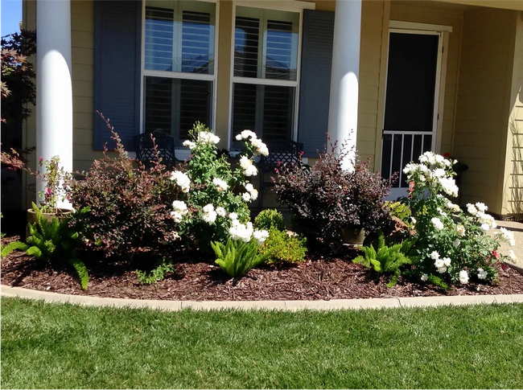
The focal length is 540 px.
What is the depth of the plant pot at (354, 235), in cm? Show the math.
Edge pixels: (342, 235), (364, 235)
True span ≈ 23.5 cm
Span in the image = 364 − 342 = 22 px
Depth = focal length × true span / span in the image = 540 × 23.5 / 22 = 576.8 cm
